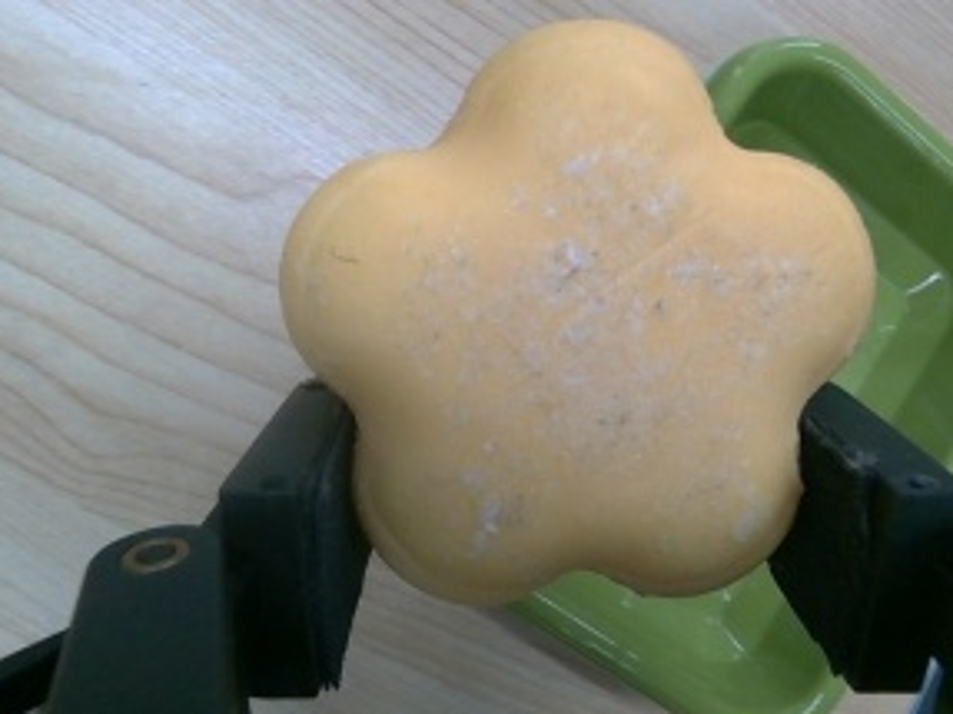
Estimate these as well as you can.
From the lens, the green soap dish is about 164 mm away.
The distance of the orange flower-shaped soap at (576, 280) from the green soap dish at (715, 652) is about 124 mm.
Width-wise, the orange flower-shaped soap comes in at 60 mm.
